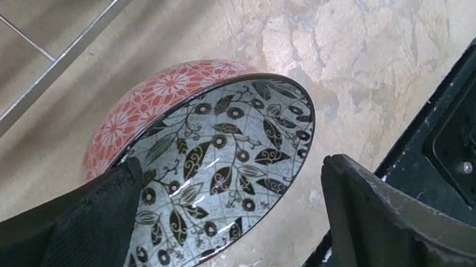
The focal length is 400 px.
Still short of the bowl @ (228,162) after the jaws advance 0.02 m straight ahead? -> yes
